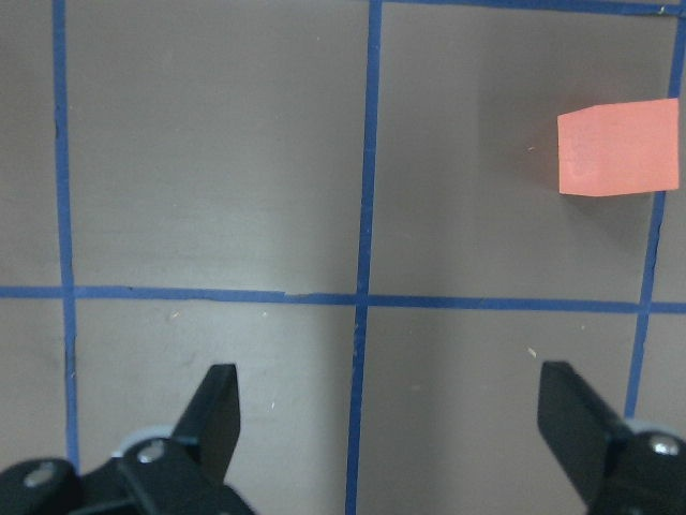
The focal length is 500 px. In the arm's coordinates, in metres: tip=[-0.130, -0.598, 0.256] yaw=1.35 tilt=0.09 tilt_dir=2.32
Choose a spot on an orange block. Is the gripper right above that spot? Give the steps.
Orange block: at (617, 147)
Where the gripper would land: (357, 262)
Offset right in the picture ~ 0.179 m
Offset up in the picture ~ 0.084 m
Picture right, in the arm's axes = (cos(yaw), sin(yaw)) = (cos(1.35), sin(1.35)) = (0.219, 0.976)
Picture up, in the arm's axes = (-sin(yaw), cos(yaw)) = (-0.976, 0.219)
Move = offset right * picture right + offset up * picture up = 0.179 * (0.219, 0.976) + 0.084 * (-0.976, 0.219) = (-0.043, 0.193) m
New position = tip + move = (-0.130, -0.598) + (-0.043, 0.193) = (-0.173, -0.405) m
Length of the move = sqrt((-0.043)**2 + 0.193**2) = 0.198 m
Lined up (within 0.02 m)? 0.198 >= 0.02, so no
